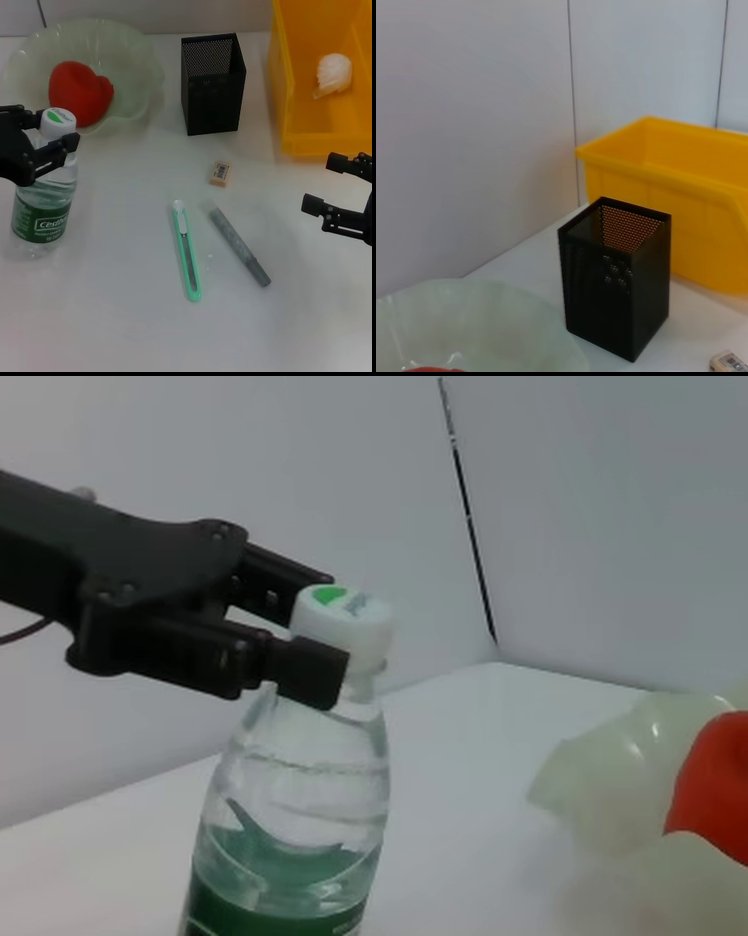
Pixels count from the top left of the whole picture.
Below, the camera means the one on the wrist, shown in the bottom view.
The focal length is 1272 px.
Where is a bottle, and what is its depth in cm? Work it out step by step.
Location: (281, 878)
Edges: (209, 788), (385, 823)
Apparent size = sqrt((385 - 209)**2 + (823 - 788)**2) = 179 px
Physical size ~ 5.7 cm
Distance = focal length * physical size / apparent size = 1272 * 5.7 / 179 = 40.5 cm
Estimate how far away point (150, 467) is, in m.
0.85
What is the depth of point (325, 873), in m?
0.41
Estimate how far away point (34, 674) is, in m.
0.82
